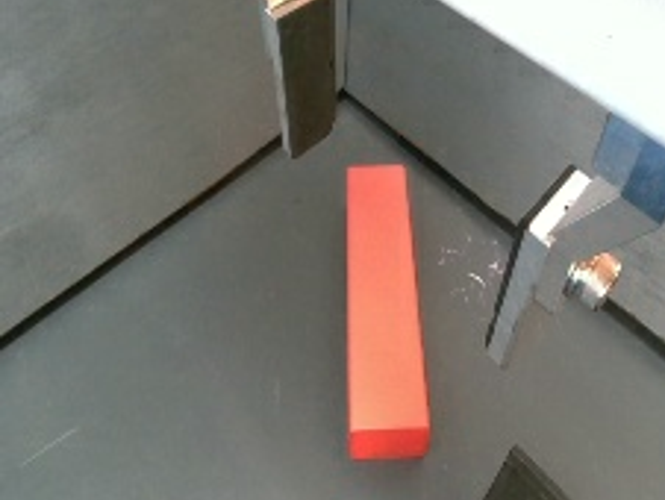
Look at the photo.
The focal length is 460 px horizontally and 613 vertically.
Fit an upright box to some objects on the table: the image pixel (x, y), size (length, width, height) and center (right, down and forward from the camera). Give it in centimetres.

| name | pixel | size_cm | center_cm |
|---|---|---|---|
| red rectangular block | [386, 383] | [15.1, 4.0, 2.6] | [3.0, 3.2, 27.7] |

